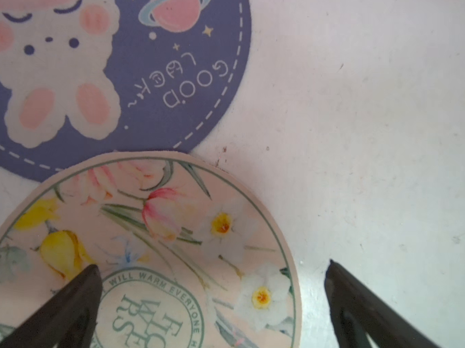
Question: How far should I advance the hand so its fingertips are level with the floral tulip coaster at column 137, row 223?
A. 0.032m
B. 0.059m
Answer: A

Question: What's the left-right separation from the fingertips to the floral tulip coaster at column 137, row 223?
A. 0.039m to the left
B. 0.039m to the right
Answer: A

